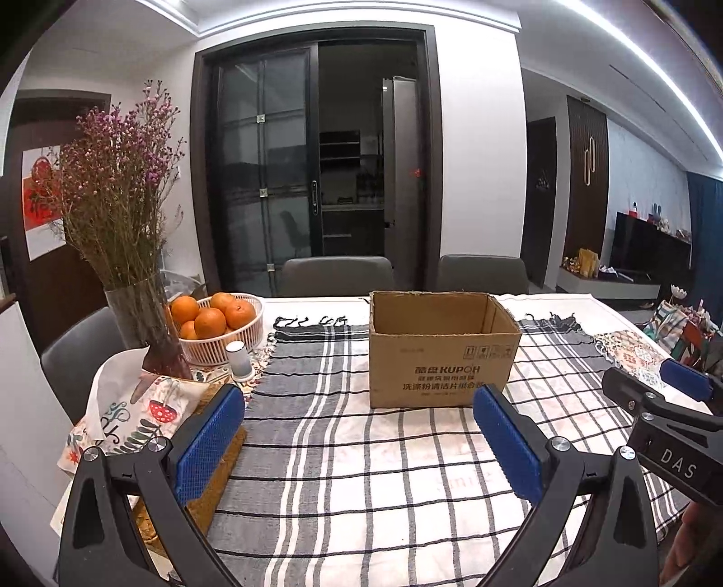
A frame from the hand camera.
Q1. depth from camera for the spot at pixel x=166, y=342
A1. approx. 41.4 cm

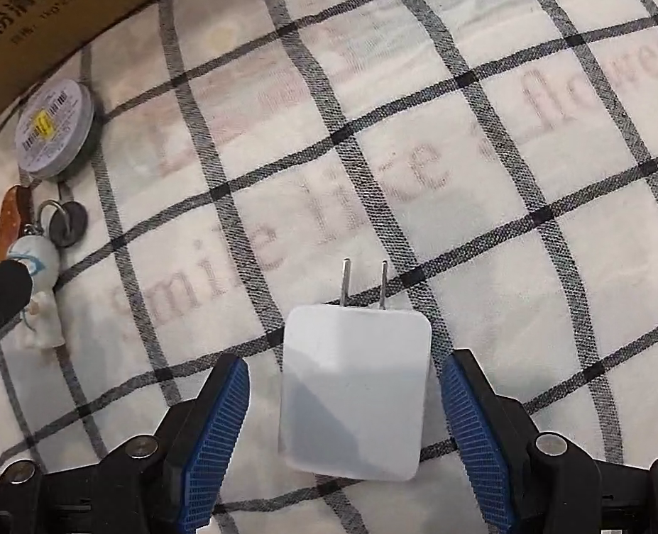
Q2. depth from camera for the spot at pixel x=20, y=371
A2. approx. 18.0 cm

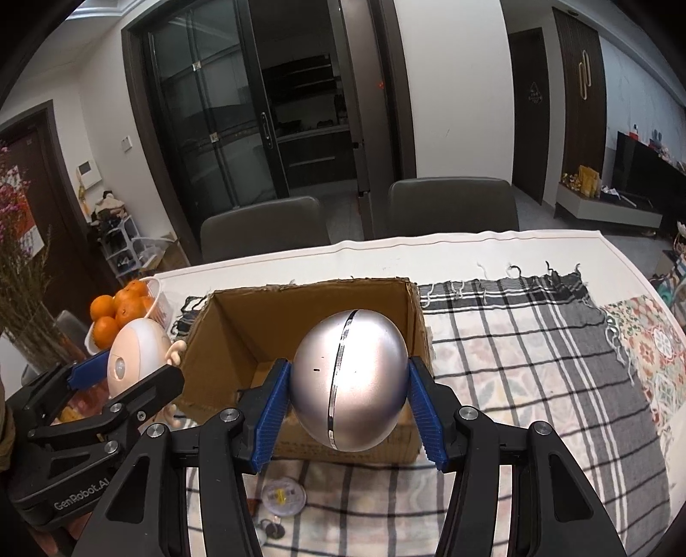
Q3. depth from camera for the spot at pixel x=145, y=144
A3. approx. 107.2 cm

